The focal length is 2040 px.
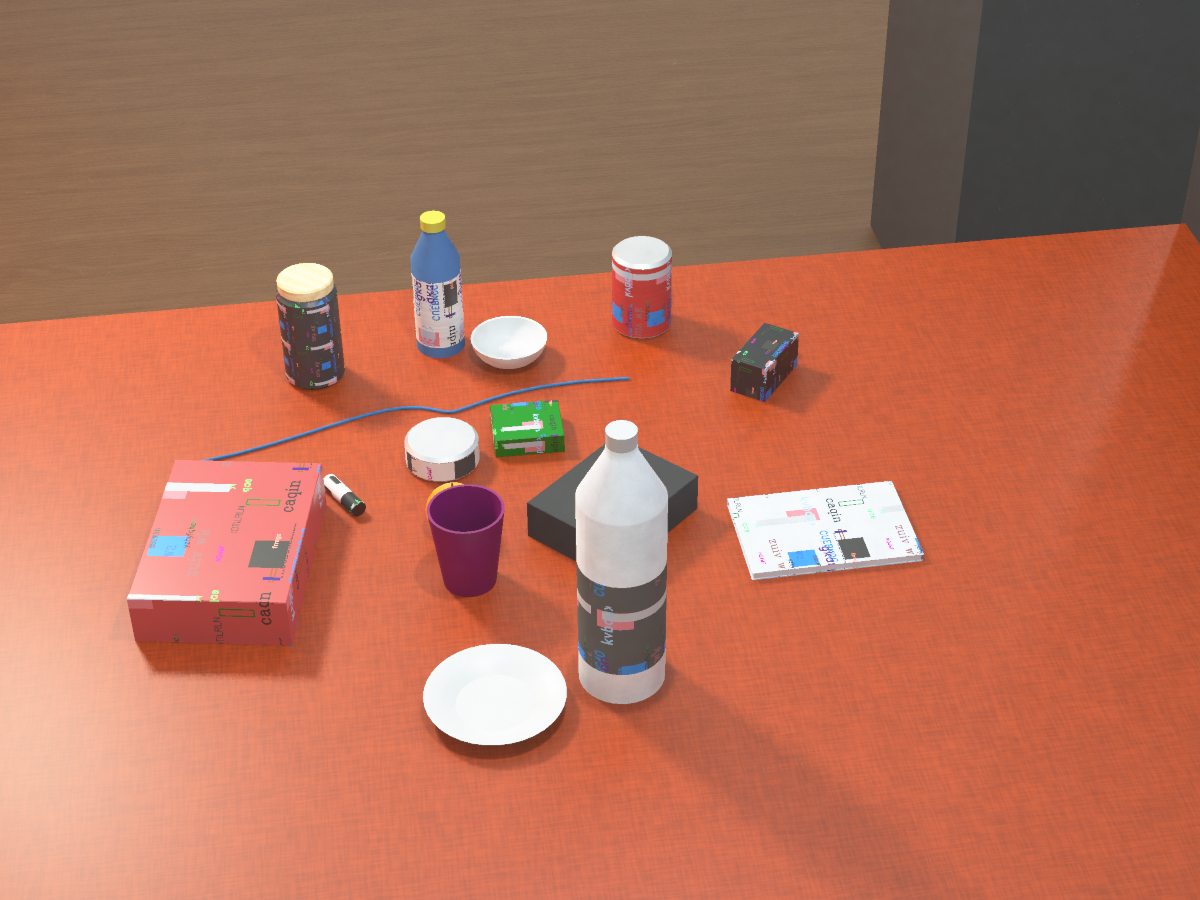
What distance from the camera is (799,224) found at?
403.1 centimetres

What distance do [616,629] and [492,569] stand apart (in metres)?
0.23

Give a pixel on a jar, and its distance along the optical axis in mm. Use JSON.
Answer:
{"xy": [310, 326], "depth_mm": 2403}

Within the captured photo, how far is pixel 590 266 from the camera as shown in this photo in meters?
3.92

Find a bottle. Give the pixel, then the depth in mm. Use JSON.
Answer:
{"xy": [437, 290], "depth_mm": 2456}

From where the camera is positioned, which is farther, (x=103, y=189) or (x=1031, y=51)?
(x=103, y=189)

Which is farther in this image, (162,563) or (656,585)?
(162,563)

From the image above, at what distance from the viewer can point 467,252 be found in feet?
12.99

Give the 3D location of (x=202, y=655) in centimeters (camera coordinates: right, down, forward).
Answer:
(-41.0, 21.2, 209.9)

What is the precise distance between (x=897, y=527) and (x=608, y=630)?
419 millimetres

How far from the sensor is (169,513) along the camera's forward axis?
2.19 metres

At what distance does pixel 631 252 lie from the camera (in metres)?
2.50

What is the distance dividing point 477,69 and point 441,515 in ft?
8.46

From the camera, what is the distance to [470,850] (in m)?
1.89

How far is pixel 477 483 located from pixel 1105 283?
0.89 metres

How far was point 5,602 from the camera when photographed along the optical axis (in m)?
2.17

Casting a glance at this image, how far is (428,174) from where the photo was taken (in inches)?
165.26

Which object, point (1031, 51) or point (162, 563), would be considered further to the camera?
point (1031, 51)

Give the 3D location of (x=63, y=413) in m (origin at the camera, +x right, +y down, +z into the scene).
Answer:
(-0.641, -0.044, 2.432)
